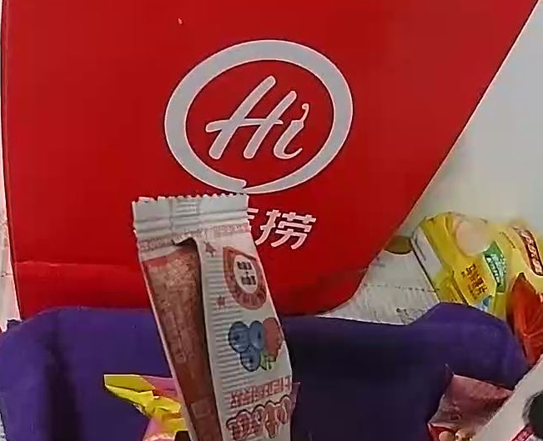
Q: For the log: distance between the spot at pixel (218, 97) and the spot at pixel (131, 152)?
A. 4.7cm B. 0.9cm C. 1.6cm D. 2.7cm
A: A
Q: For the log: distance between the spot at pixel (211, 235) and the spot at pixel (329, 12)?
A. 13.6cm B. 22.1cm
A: A
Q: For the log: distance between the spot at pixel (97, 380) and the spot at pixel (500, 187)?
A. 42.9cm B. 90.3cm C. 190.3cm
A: A
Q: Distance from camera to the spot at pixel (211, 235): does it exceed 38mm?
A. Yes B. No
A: A
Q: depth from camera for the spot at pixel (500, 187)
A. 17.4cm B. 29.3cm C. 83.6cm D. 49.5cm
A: D
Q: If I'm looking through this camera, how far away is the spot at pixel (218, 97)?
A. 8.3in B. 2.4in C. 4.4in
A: A
